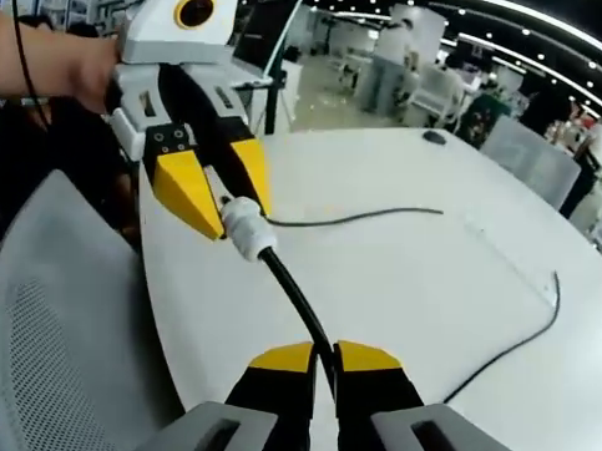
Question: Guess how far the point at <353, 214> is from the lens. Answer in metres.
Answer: Looks like 0.456 metres.

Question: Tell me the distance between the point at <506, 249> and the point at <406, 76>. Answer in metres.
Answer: My estimate is 3.241 metres.

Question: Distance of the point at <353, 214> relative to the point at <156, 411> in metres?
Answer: Just about 0.416 metres.

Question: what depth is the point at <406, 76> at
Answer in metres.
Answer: I'd estimate 2.825 metres.

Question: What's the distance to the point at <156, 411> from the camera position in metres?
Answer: The point at <156, 411> sits about 0.187 metres away.

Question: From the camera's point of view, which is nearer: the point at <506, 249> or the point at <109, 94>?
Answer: The point at <109, 94>, I think.

